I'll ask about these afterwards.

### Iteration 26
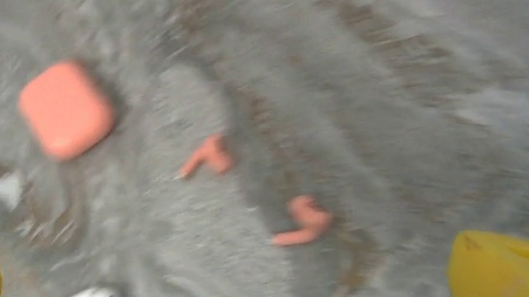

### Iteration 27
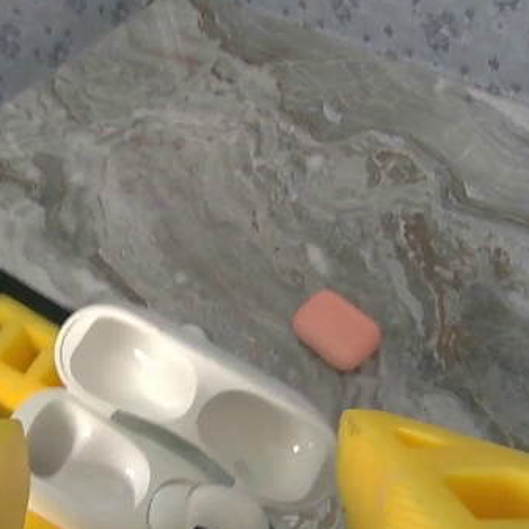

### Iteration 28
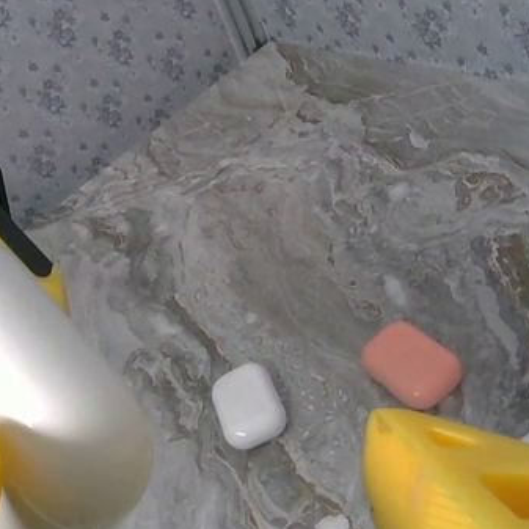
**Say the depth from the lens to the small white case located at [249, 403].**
41.5cm.

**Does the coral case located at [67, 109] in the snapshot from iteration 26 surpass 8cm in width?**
no

